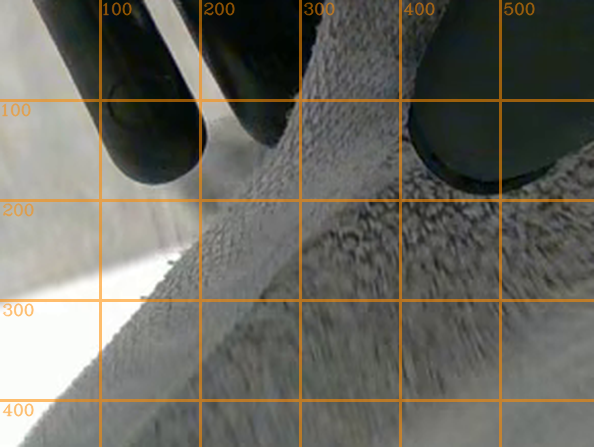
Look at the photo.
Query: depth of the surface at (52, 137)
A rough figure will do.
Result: 0.66 m or so.
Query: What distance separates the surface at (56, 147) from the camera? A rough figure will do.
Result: Around 0.66 m.
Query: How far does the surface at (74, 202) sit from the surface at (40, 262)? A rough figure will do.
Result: 0.06 m or so.
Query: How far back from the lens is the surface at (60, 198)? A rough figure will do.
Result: It's roughly 0.68 m from the lens.
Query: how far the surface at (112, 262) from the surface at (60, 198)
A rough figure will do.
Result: Around 0.07 m.
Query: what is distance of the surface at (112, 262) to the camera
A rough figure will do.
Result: Somewhere near 0.71 m.
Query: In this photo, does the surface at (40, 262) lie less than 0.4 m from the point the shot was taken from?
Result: no
